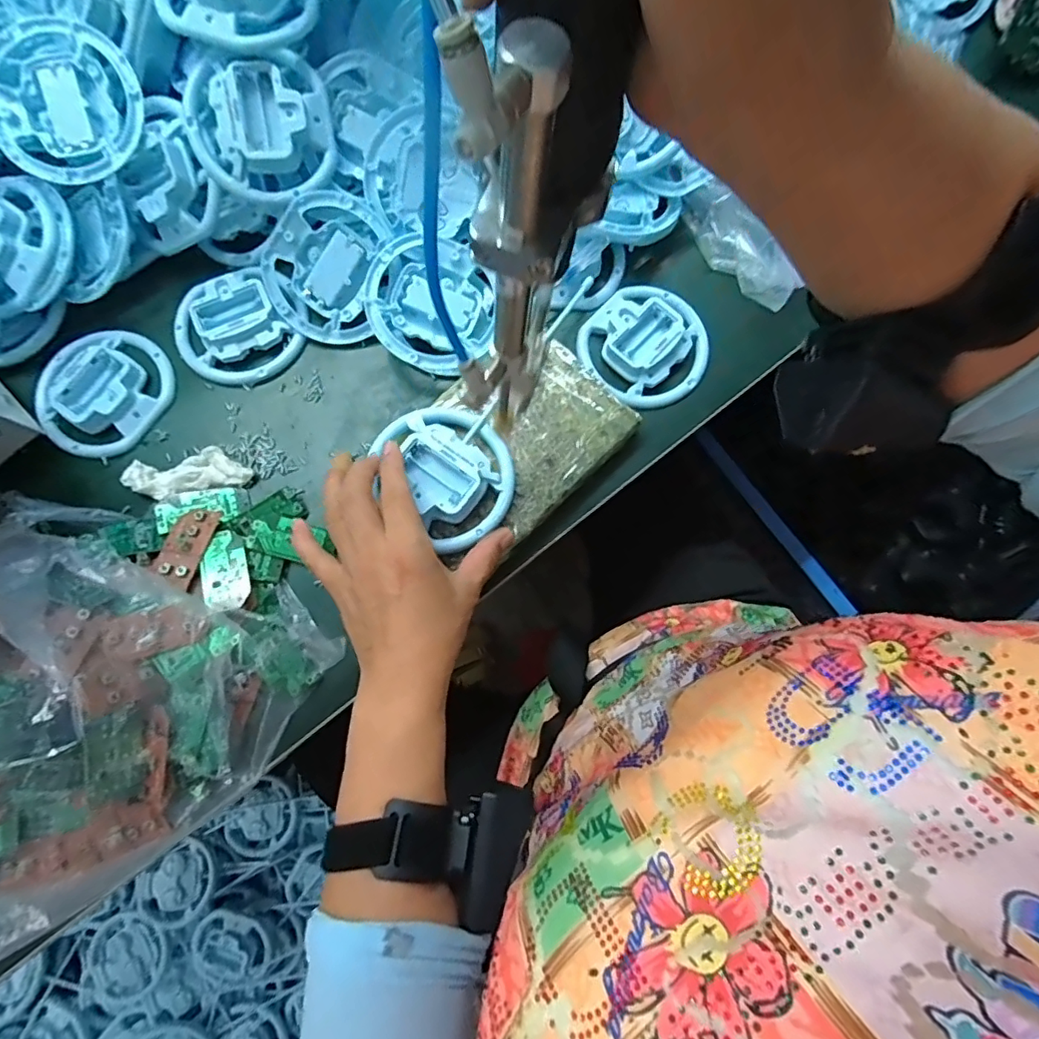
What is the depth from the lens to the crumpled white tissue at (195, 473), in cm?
40.6
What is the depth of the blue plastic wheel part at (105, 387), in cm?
41.8
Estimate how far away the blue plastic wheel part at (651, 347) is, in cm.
42.8
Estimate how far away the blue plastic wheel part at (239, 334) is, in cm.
42.6
